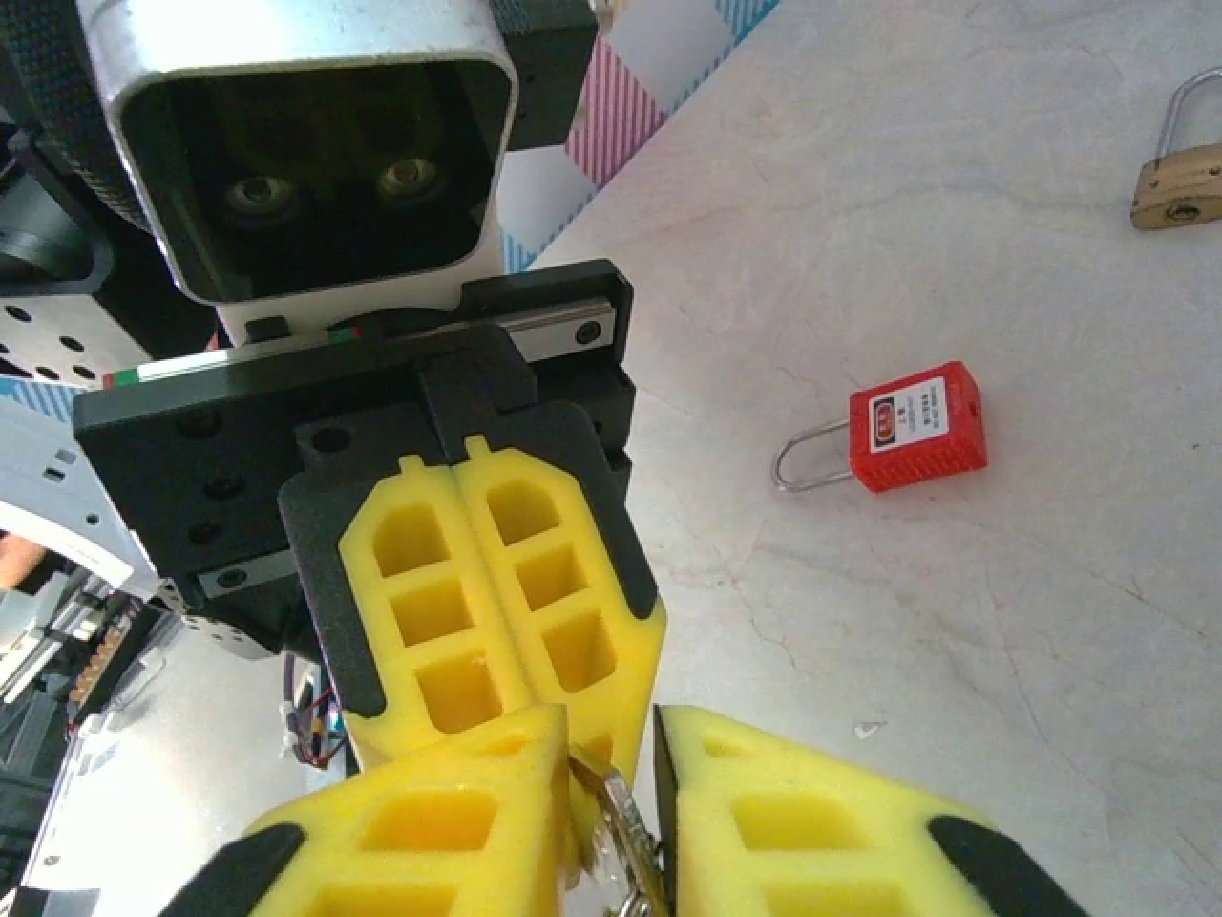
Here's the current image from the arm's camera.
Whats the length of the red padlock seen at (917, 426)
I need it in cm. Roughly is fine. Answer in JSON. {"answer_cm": 9}
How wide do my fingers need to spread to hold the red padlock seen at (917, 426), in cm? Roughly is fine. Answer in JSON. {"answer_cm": 4}
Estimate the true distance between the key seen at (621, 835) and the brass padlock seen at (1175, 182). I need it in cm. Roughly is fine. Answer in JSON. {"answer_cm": 31}
